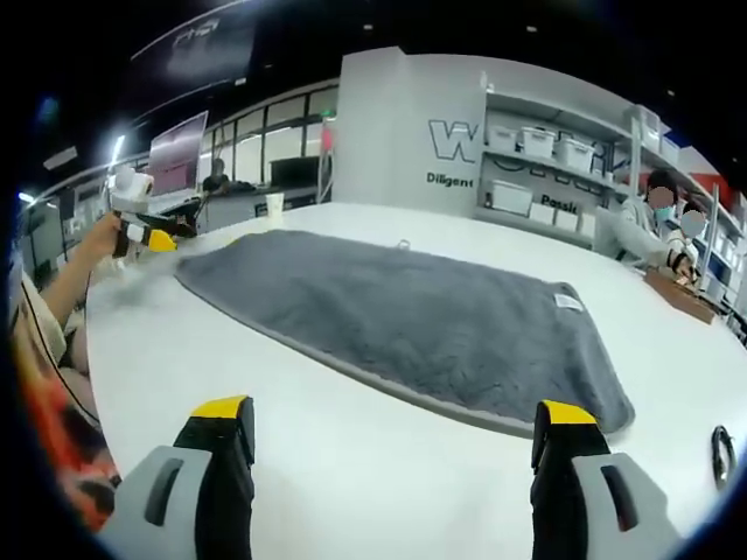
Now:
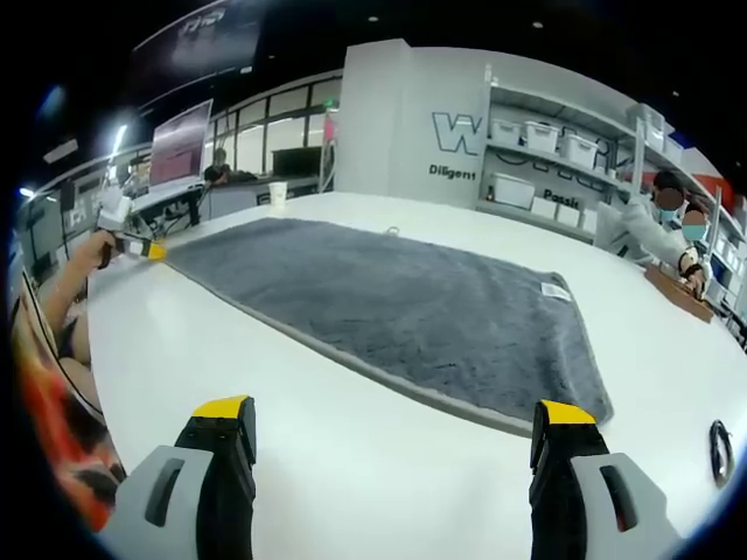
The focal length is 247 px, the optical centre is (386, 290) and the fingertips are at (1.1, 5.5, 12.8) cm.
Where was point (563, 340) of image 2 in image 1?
[585, 350]
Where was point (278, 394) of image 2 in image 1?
[282, 402]
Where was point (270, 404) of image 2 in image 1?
[273, 413]
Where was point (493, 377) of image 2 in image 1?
[515, 388]
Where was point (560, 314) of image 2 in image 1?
[577, 324]
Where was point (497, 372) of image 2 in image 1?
[520, 384]
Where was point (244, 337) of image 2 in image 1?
[247, 348]
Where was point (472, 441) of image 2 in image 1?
[479, 448]
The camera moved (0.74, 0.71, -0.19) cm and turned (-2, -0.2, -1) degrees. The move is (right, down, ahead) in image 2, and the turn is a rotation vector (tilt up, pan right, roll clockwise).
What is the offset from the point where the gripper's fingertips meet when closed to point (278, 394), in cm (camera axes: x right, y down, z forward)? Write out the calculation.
Same point in image 1: (282, 402)
Lens distortion: too large to triangulate
Estimated depth ≈ 15.5 cm
Right of the camera ≈ -7.8 cm
Down from the camera ≈ 7.5 cm
Offset = (right, down, depth) - fingertips = (-7.8, 7.5, 15.5) - (1.1, 5.5, 12.8) = (-8.9, 2.0, 2.7) cm
Between the fingers? no
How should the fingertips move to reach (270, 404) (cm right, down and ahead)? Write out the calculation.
Same point in image 1: (273, 413)
Lens distortion: too large to triangulate
Estimated depth ≈ 14.6 cm
Right of the camera ≈ -8.1 cm
Down from the camera ≈ 8.0 cm
Offset = (right, down, depth) - fingertips = (-8.1, 8.0, 14.6) - (1.1, 5.5, 12.8) = (-9.2, 2.5, 1.8) cm
Between the fingers? no
